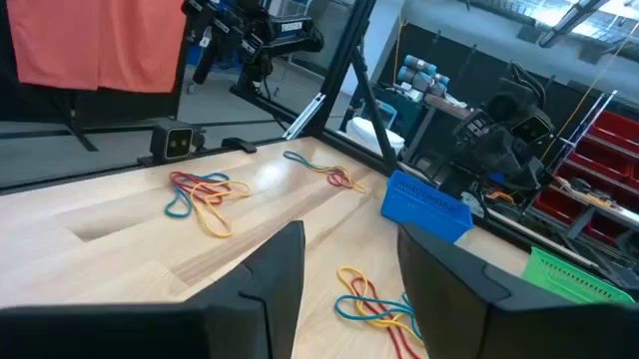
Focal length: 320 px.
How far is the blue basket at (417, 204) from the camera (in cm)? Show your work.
Physical size: about 13.7 cm
Edge pixels: (388, 191), (468, 229)
Apparent size = sqrt((468 - 388)^2 + (229 - 191)^2) = 89 px
Depth = focal length * physical size / apparent size = 320 * 13.7 / 89 = 49.3 cm
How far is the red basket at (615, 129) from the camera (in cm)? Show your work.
Physical size: about 26.0 cm
Edge pixels: (613, 143), (624, 116)
Apparent size = sqrt((624 - 613)^2 + (143 - 116)^2) = 29 px
Depth = focal length * physical size / apparent size = 320 * 26.0 / 29 = 286.9 cm
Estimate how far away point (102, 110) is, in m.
2.128
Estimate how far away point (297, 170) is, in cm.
59.9
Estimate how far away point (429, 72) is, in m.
2.600
